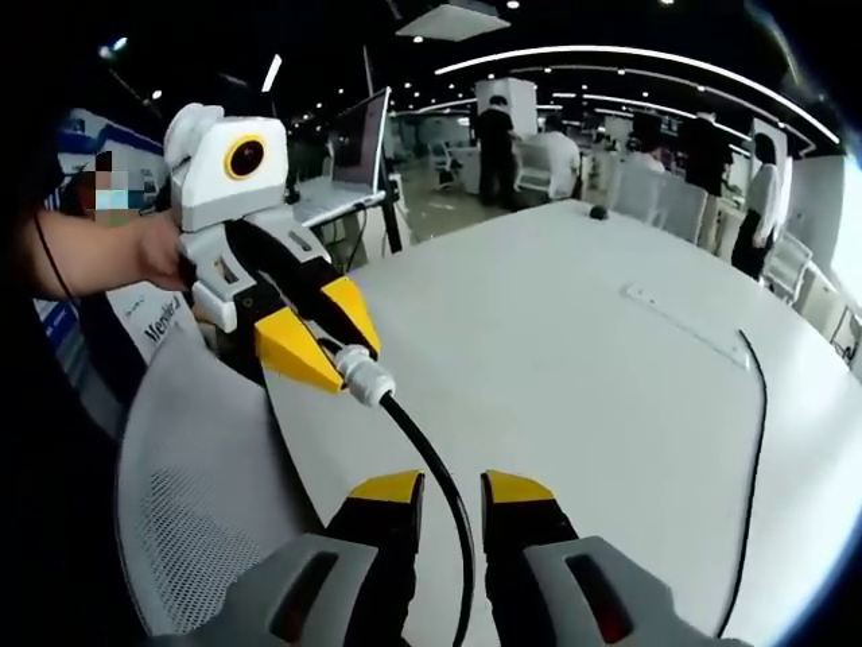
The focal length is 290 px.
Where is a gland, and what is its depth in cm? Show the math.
Position in the image: (361, 375)
Opposite edges: (348, 390), (377, 361)
Size in pixels = √((377 − 348)² + (390 − 361)²) = 41 px
Physical size ≈ 1.7 cm
Distance = focal length × physical size ÷ size in pixels = 290 × 1.7 ÷ 41 = 12.0 cm
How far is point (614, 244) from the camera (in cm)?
63.0
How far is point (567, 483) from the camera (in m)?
0.221
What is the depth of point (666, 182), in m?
0.752
